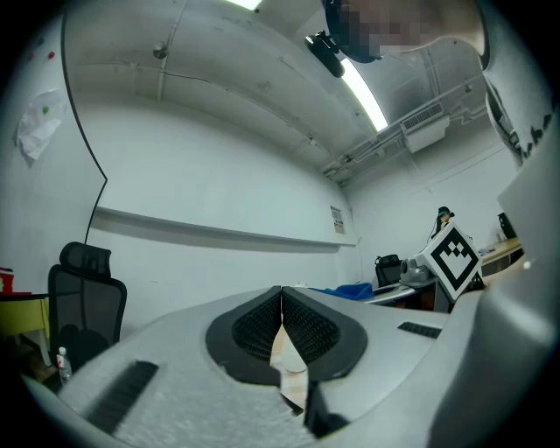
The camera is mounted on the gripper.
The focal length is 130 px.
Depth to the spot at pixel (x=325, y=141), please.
2.286 metres.
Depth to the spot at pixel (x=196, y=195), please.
1.085 metres.
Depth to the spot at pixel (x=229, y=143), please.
1.509 metres.
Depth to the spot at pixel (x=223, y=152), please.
1.408 metres.
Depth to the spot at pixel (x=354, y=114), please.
1.597 metres.
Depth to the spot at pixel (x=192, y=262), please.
1.021 metres.
